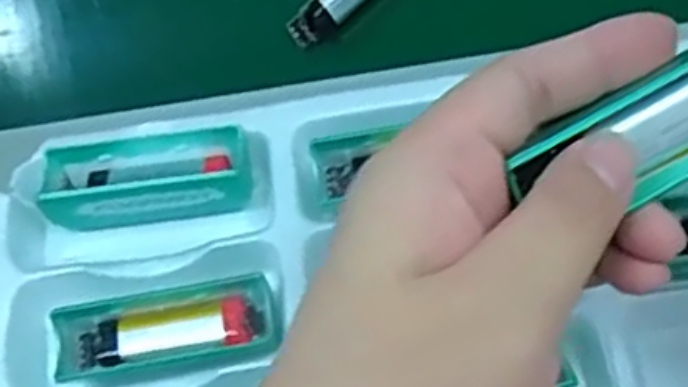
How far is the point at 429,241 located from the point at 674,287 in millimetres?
169

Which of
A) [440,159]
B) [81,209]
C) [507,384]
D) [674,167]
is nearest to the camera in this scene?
[507,384]

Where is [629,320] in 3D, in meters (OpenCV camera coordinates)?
(0.105, 0.046, 0.329)

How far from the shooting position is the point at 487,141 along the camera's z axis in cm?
21.8

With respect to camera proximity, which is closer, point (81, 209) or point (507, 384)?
point (507, 384)

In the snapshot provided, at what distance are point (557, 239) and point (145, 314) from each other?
0.194 meters

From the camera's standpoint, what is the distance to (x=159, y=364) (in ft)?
1.118

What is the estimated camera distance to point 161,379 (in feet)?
1.107

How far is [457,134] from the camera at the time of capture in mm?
213

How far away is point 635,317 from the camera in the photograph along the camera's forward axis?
1.082 ft

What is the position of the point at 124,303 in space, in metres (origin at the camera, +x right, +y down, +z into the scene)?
(-0.082, 0.042, 0.354)

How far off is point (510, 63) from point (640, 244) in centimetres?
5.6

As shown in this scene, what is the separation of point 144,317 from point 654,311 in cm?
18.9

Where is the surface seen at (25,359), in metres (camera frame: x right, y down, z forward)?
(-0.116, 0.061, 0.349)

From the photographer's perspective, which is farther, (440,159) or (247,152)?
(247,152)

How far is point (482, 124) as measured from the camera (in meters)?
0.218

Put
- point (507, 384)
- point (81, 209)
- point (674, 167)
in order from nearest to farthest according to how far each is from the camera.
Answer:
point (507, 384)
point (674, 167)
point (81, 209)

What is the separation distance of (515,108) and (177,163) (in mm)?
188

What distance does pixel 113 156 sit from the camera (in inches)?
15.19

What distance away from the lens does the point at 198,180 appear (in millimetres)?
372

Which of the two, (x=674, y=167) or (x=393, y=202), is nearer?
(x=393, y=202)

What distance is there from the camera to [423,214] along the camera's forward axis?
203 mm

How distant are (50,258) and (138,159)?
53 millimetres
